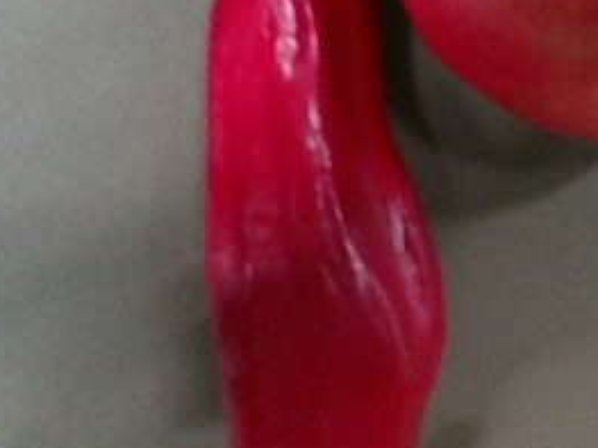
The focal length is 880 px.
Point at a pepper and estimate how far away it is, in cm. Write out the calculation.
Position in the image: (324, 280)
Endpoints: (210, 296), (442, 292)
Size in the image = √((442 − 210)² + (296 − 292)²) = 232 px
True size ≈ 4.0 cm
Depth = focal length × true size ÷ size in the image = 880 × 4.0 ÷ 232 = 15.2 cm
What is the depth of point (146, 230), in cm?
17.6
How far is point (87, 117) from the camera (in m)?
0.171
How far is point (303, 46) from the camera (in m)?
0.142
